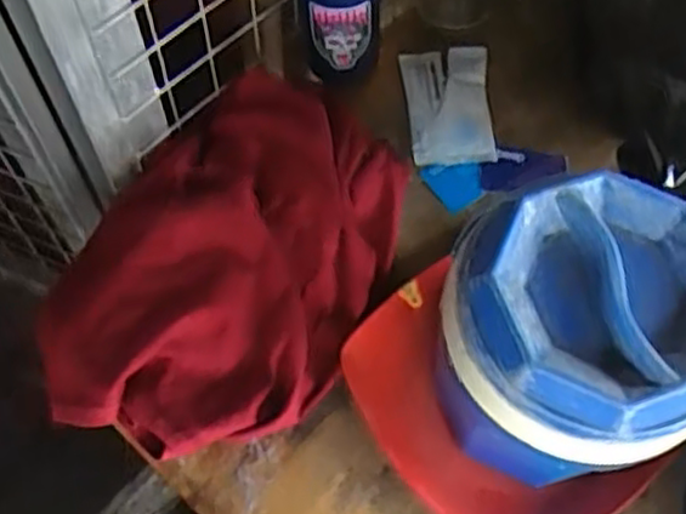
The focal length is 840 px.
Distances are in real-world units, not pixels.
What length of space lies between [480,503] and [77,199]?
1.562 ft

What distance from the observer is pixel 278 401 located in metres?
0.671

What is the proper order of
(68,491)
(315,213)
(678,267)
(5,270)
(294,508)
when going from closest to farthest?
(678,267) < (294,508) < (315,213) < (68,491) < (5,270)

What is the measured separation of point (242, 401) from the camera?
67.1cm

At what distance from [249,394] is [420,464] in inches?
5.91

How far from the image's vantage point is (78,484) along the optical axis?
1057 millimetres

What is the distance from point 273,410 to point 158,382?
9.6cm

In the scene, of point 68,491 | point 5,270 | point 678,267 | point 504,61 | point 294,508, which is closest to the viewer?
point 678,267

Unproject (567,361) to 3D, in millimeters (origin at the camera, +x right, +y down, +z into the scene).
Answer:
(133, 62, 490)

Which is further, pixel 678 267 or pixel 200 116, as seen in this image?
pixel 200 116

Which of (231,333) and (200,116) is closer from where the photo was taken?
(231,333)

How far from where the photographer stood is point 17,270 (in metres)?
1.141

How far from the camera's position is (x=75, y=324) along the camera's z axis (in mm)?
694

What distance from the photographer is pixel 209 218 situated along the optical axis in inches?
27.68

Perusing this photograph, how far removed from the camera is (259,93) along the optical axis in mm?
788

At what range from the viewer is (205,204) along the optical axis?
71.8 cm

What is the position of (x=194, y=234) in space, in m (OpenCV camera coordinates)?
(-0.124, -0.019, 0.702)

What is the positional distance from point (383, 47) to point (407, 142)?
0.123m

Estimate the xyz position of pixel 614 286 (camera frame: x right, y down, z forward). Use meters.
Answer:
(0.164, 0.018, 0.499)

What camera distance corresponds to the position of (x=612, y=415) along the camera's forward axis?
0.479 meters

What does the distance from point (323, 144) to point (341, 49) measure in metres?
0.097

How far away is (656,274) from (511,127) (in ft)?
1.002
